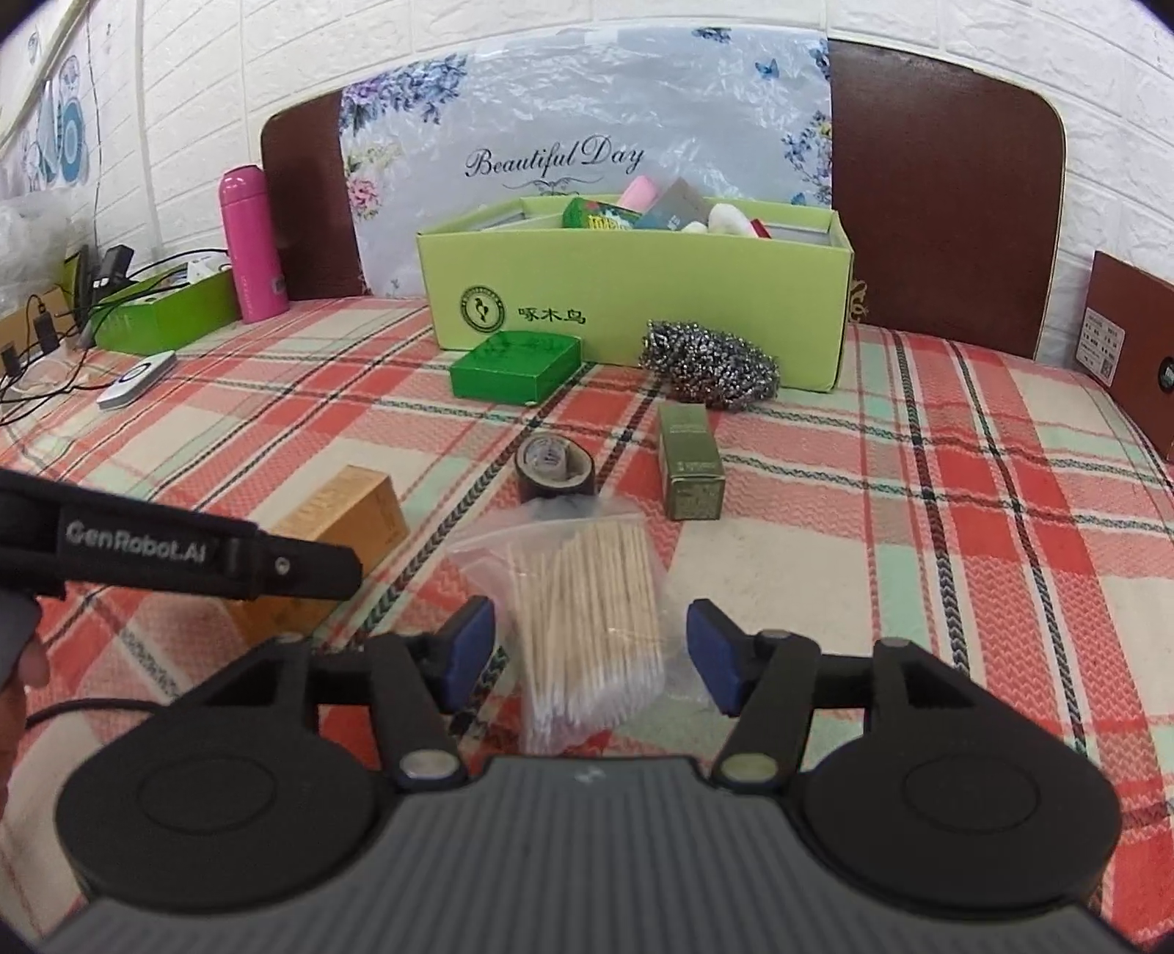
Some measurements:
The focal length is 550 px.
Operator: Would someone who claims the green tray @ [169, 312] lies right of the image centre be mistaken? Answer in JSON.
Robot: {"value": "yes"}
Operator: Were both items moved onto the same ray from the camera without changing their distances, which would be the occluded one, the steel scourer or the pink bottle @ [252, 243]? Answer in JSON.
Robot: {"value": "the pink bottle"}
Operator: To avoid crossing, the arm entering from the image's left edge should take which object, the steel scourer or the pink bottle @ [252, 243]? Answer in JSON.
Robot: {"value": "the pink bottle"}
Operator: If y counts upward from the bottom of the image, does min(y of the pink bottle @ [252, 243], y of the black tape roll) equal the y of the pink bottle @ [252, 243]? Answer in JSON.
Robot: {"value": "no"}
